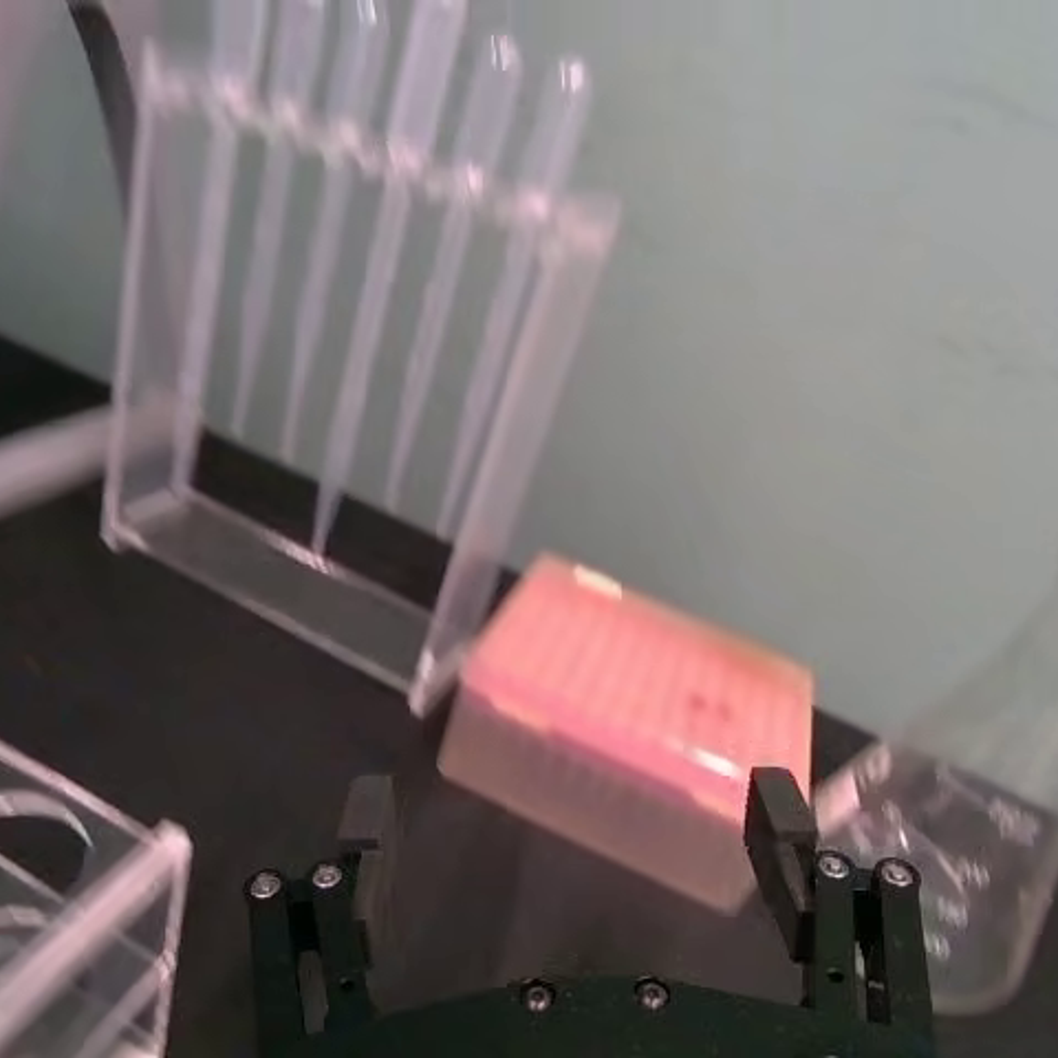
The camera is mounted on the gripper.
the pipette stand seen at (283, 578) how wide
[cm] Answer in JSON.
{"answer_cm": 15.9}

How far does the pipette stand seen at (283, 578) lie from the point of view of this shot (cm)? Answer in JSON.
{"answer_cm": 36.9}

